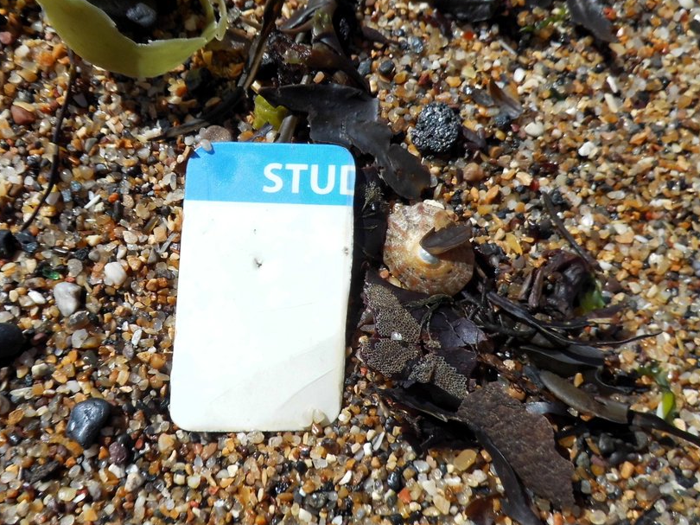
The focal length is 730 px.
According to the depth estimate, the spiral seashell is 215 millimeters from the camera.
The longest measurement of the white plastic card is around 85 millimeters.
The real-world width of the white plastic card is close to 50 millimeters.
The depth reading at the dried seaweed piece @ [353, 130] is 228 millimeters.
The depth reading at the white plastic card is 219 millimeters.
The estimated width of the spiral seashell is 25 millimeters.
